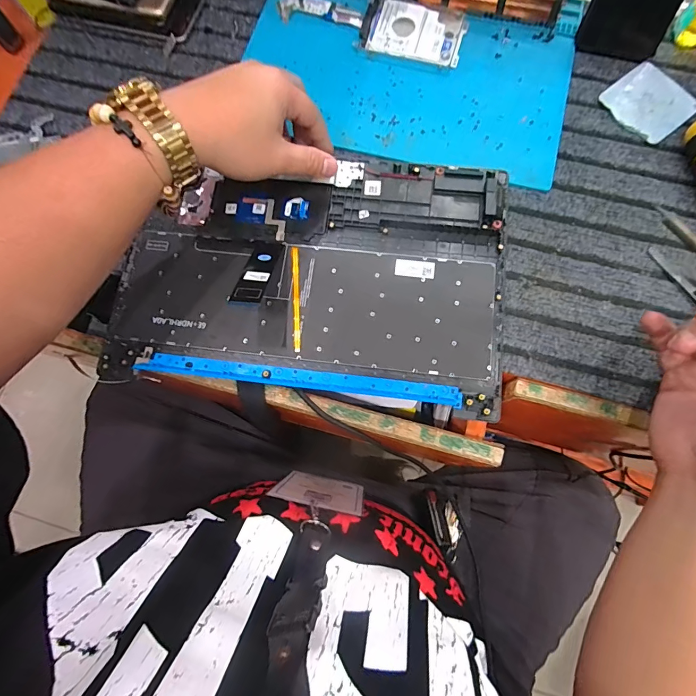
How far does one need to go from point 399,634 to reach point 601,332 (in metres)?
0.300

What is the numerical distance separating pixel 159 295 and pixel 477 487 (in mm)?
428

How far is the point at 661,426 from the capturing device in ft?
0.946

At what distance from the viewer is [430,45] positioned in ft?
1.431

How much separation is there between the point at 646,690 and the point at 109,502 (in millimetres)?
558

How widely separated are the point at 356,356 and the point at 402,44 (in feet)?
1.156

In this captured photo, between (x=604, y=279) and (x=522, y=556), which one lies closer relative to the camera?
(x=604, y=279)

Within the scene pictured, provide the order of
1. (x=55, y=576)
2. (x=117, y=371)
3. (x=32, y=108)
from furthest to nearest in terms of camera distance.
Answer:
1. (x=32, y=108)
2. (x=117, y=371)
3. (x=55, y=576)

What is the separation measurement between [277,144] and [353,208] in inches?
3.69

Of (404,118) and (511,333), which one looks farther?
(404,118)

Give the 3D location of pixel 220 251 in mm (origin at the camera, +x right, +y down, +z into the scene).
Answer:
(-122, -92, 379)

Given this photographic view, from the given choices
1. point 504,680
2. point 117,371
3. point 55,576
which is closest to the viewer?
point 55,576

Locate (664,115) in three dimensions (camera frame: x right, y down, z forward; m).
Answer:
(0.325, -0.237, 0.409)

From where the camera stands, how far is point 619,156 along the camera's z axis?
401 mm

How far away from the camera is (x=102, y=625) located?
0.207 meters

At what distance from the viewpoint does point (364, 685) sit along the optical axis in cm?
24.7

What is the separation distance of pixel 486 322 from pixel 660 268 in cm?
17.3

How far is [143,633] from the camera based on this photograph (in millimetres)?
224

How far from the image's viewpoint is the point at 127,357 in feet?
1.165

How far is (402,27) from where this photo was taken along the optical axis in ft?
1.455

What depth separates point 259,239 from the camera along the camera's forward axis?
383 mm

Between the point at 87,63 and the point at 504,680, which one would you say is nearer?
the point at 504,680

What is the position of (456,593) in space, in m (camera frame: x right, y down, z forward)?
(0.103, 0.235, 0.366)
